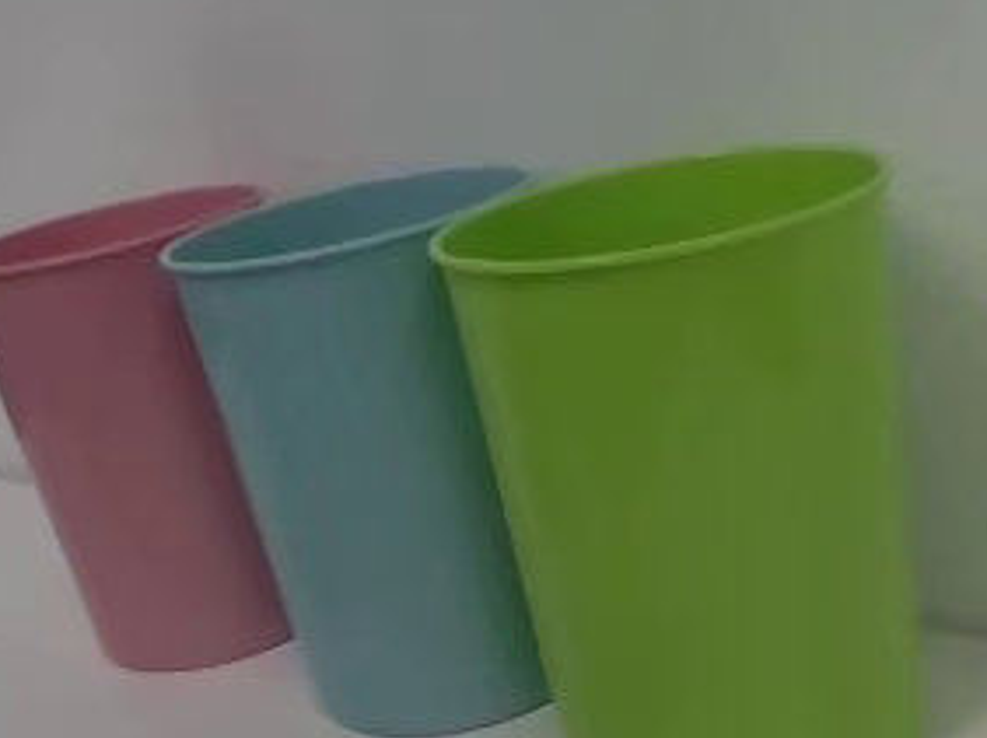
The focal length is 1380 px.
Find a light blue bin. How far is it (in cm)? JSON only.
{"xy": [334, 362], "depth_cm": 53.8}
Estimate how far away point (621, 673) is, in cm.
50.2
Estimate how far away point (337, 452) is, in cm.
55.8
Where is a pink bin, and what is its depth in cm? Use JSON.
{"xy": [103, 379], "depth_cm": 64.9}
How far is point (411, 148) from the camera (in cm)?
68.0
